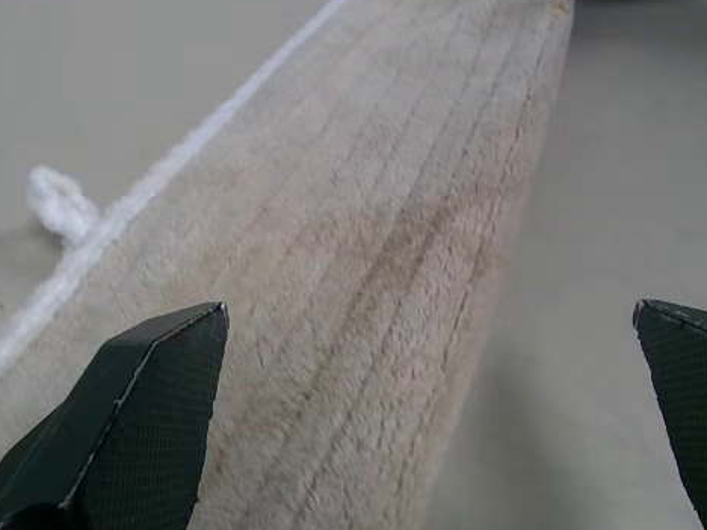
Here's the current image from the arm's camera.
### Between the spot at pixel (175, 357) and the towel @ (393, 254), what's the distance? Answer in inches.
Looks like 3.0 in.

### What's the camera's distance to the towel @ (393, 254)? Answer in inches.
Somewhere near 5.9 in.

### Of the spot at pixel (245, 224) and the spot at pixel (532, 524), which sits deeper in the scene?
The farther one is the spot at pixel (245, 224).

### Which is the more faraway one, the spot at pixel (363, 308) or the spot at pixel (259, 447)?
The spot at pixel (363, 308).

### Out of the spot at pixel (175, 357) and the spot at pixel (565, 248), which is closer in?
The spot at pixel (175, 357), by the look of it.

